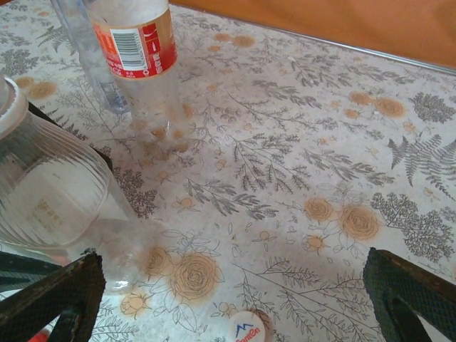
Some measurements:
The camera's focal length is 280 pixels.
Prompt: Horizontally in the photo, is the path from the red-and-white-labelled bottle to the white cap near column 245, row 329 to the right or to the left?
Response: right

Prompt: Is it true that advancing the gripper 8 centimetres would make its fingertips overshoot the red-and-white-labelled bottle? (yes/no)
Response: no

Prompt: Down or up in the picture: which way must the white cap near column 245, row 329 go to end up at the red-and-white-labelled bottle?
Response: up

